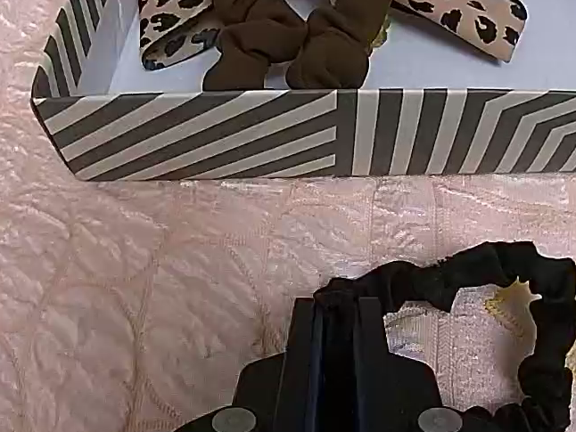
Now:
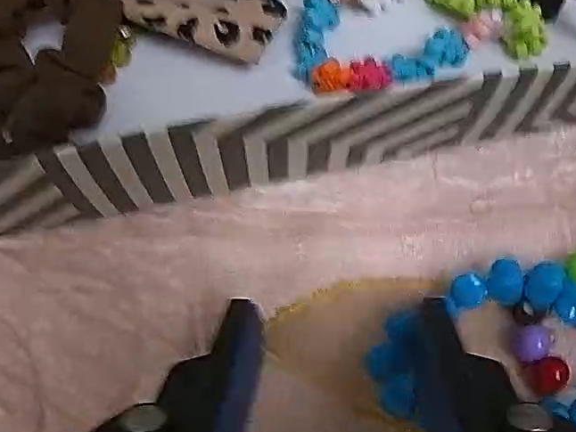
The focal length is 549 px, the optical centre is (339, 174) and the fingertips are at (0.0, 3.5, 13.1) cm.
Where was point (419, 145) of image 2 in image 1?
out of view
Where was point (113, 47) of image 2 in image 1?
[383, 21]
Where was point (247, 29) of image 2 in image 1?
[501, 28]
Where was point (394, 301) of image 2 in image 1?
out of view
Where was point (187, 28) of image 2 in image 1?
[450, 17]
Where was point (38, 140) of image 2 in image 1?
[322, 84]
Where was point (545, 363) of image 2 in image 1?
out of view
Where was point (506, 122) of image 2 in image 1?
out of view
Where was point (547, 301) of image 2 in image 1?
out of view
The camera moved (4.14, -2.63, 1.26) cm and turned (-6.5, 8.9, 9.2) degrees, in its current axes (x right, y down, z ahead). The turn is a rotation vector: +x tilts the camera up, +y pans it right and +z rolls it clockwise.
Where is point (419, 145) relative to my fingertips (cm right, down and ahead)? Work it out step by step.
In image 1: out of view, so can't triangulate
Depth by eye ≈ 14.7 cm
Right of the camera = (x - centre x) × depth / focal length = (419 - 339) × 14.7 / 549 = 2.1 cm
Down from the camera = (y - centre y) × depth / focal length = (145 - 174) × 14.7 / 549 = -0.8 cm
Offset = (right, down, depth) - fingertips = (2.1, -0.8, 14.7) - (0.0, 3.5, 13.1) = (2.1, -4.3, 1.6) cm
Between the fingers? no
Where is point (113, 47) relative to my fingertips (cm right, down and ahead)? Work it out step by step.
In image 1: (383, 21)
Lens distortion: too large to triangulate
Depth by eye ≈ 14.4 cm
Right of the camera ≈ -6.4 cm
Down from the camera ≈ -3.6 cm
Offset = (right, down, depth) - fingertips = (-6.4, -3.6, 14.4) - (0.0, 3.5, 13.1) = (-6.4, -7.1, 1.3) cm
Between the fingers? no
